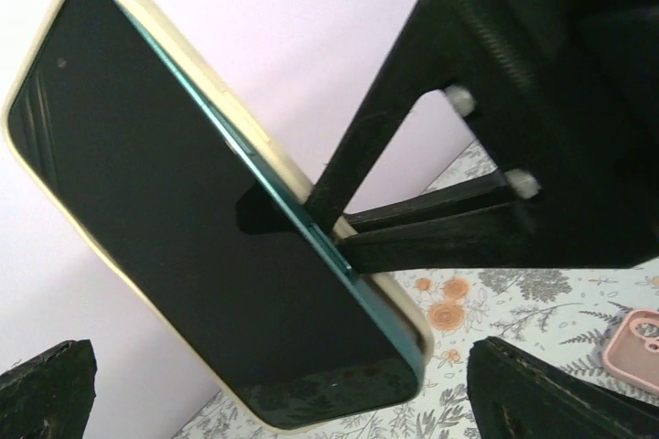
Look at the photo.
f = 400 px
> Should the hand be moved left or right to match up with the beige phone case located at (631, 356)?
Right
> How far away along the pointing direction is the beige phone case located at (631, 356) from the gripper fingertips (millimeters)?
192 millimeters
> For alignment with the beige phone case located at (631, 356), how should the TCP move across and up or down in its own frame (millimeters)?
308 millimeters to the right and 182 millimeters down
